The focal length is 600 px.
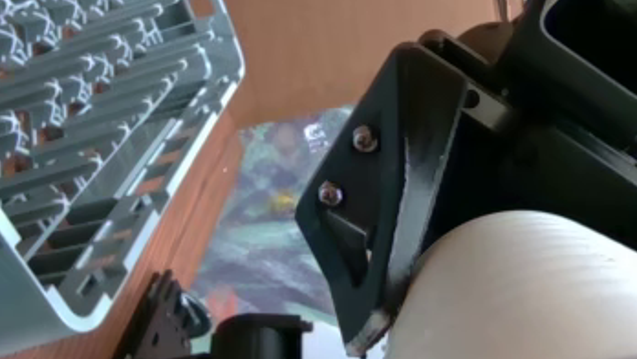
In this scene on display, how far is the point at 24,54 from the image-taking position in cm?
49.0

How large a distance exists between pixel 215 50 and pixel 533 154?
0.59 metres

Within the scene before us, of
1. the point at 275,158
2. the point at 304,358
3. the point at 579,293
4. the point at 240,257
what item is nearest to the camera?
the point at 579,293

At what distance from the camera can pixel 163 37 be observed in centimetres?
69.9

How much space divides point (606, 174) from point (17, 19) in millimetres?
461

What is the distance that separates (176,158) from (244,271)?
0.56 m

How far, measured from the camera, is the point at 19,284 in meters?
0.31

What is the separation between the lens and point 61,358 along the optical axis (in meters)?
0.45

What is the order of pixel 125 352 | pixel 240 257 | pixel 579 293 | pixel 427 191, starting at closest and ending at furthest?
pixel 579 293 < pixel 427 191 < pixel 125 352 < pixel 240 257

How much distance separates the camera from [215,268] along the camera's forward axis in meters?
1.06

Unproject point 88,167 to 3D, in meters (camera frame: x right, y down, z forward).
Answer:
(-0.168, -0.008, 0.456)

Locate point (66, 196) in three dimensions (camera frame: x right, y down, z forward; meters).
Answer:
(-0.180, 0.014, 0.443)

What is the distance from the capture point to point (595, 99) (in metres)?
0.17

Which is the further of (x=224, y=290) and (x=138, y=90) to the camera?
(x=224, y=290)

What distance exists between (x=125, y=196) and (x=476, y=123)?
35.3cm

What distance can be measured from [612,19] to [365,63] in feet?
2.40

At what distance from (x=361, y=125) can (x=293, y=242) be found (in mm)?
871

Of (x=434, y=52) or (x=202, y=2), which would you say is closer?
(x=434, y=52)

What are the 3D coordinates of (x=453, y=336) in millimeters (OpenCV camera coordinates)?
(19, 22, 82)

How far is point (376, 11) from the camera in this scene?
83.9 centimetres

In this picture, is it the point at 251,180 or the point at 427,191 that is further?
the point at 251,180

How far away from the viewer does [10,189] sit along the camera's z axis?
0.42 meters

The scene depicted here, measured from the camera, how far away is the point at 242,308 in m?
1.10
